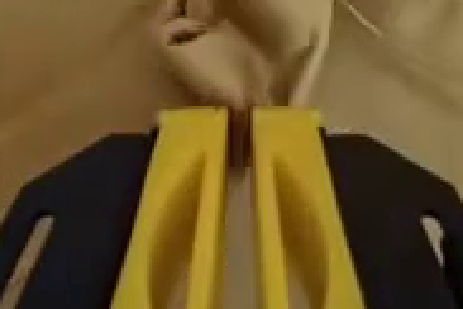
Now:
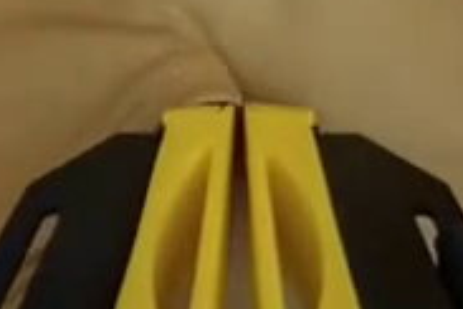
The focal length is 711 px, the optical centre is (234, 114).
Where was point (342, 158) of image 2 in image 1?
on the gripper
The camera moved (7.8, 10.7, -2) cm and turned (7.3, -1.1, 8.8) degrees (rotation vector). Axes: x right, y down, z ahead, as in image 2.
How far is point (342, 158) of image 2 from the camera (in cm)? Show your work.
Match in image 1: it moves with the camera, so can't triangulate
Estimated depth ≈ 10.5 cm
